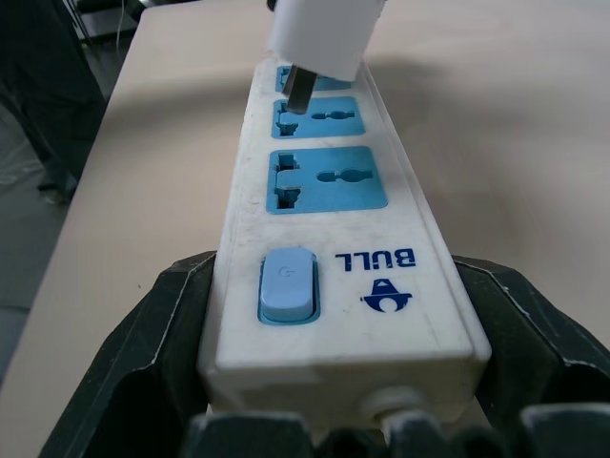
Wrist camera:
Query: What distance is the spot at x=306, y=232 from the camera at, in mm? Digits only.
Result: 88
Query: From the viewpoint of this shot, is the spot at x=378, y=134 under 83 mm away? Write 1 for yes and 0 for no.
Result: 0
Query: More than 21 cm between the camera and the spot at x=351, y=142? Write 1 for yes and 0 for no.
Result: 0
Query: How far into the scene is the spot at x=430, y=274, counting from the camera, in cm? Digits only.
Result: 7.7
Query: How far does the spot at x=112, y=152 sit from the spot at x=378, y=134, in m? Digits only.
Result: 0.177
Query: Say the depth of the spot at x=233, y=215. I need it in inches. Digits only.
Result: 3.8
